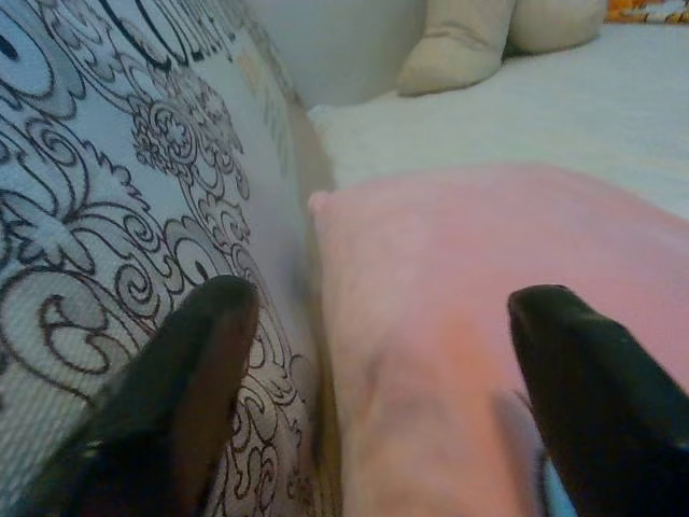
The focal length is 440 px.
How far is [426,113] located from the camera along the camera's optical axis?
2.908 ft

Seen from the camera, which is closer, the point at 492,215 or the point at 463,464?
the point at 463,464

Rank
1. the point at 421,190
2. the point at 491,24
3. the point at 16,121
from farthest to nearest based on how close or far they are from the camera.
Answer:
the point at 491,24, the point at 421,190, the point at 16,121

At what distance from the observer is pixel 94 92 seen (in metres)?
0.14

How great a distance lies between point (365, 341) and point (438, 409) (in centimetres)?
5.0

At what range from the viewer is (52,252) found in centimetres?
9.4

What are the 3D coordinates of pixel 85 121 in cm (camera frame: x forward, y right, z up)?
(13.2, -7.9, 4.2)

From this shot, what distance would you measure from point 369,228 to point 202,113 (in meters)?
0.12

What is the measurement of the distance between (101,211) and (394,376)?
0.372ft

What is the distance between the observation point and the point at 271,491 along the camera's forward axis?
0.434 ft

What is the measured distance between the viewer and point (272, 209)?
0.959 feet

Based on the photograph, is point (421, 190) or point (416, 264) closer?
point (416, 264)

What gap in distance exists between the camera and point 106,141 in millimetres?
136

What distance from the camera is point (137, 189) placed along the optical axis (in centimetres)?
13.9

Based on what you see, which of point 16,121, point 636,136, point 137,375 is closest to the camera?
point 137,375

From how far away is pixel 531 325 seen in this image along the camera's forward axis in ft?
0.30

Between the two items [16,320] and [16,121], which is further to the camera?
[16,121]

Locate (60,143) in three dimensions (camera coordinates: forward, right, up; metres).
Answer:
(0.115, -0.076, 0.031)

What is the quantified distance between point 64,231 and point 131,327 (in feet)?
0.09

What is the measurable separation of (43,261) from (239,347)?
1.75 inches

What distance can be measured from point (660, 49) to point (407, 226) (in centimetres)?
90.9

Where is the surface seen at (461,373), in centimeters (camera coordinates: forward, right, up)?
(15.6, 4.1, -4.1)

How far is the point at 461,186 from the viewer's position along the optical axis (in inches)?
11.52
